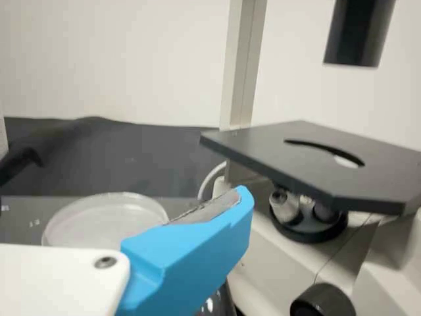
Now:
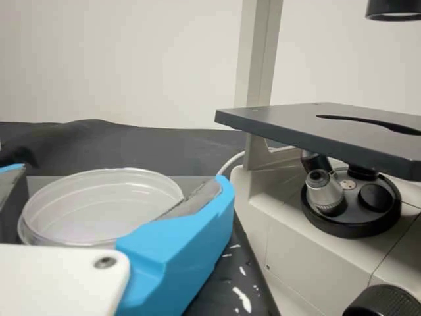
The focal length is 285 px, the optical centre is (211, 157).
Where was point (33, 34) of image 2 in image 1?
[37, 64]
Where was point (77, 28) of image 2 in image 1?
[78, 60]
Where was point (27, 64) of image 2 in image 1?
[29, 91]
